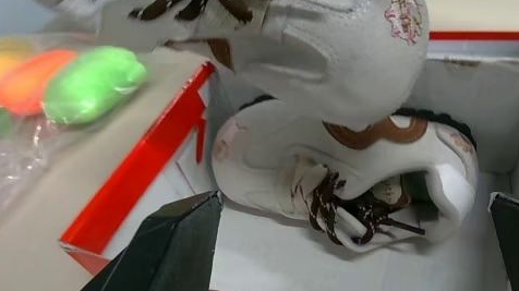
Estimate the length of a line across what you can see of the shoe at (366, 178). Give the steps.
Physical size ~ 15.3 cm
Edges: (211, 166), (474, 188)
Apparent size = sqrt((474 - 211)**2 + (188 - 166)**2) = 264 px
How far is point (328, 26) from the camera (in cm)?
14.0
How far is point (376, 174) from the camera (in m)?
0.21
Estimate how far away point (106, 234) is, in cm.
20.7
